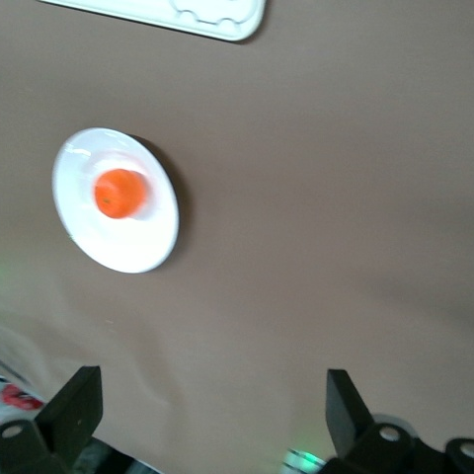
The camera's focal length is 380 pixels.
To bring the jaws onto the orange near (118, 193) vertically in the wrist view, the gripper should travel 0.08 m up.
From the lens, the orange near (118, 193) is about 0.53 m away.
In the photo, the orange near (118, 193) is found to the left of the gripper.
